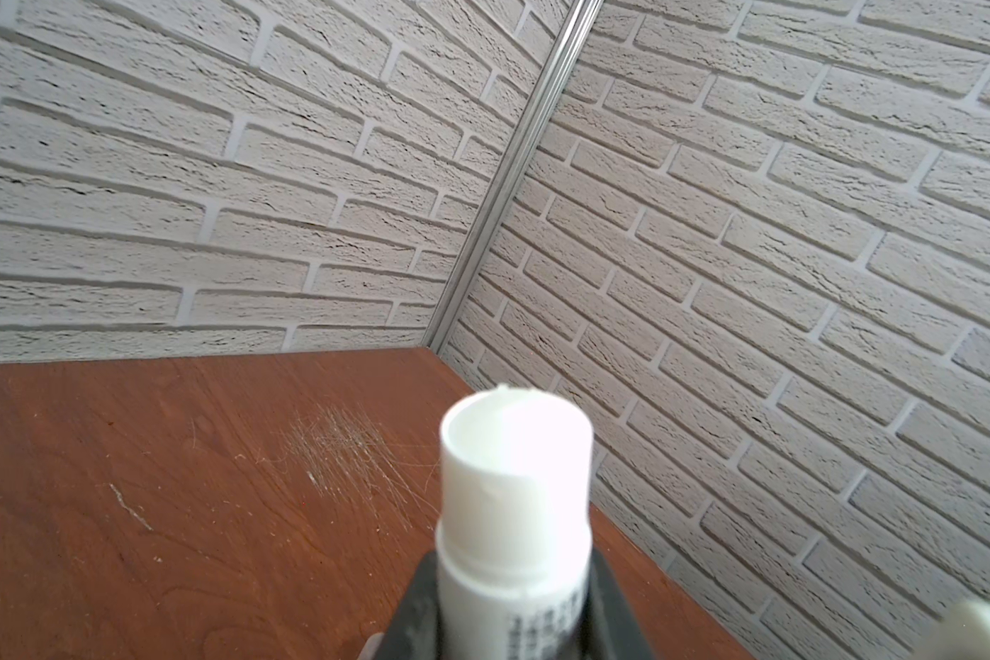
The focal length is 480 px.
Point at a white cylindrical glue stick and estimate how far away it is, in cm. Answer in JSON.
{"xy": [513, 533], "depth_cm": 6.6}
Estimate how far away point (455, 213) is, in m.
0.796
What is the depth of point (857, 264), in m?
0.559
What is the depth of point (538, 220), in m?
0.802
